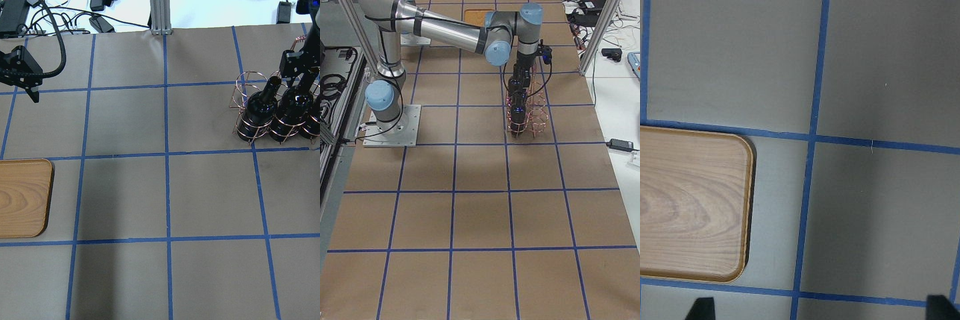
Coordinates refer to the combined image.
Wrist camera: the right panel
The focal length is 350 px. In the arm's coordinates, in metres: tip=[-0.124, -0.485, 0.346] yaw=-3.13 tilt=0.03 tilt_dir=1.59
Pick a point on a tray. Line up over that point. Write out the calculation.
Tray: at (648, 198)
Where the gripper would land: (799, 187)
Error right in the image ~ -0.221 m
Error up in the image ~ -0.014 m
Image right, in the arm's axes = (cos(yaw), sin(yaw)) = (cos(-3.13), sin(-3.13)) = (-1.000, -0.012)
Image up, in the arm's axes = (-sin(yaw), cos(yaw)) = (0.012, -1.000)
Move = error right * image right + error up * image up = -0.221 * (-1.000, -0.012) + (-0.014) * (0.012, -1.000) = (0.221, 0.017) m
Goal = tip + move = (-0.124, -0.485) + (0.221, 0.017) = (0.097, -0.468) m
Distance to move = sqrt(0.221**2 + 0.017**2) = 0.222 m
Lined up already (within 0.02 m)? 0.222 >= 0.02, so no
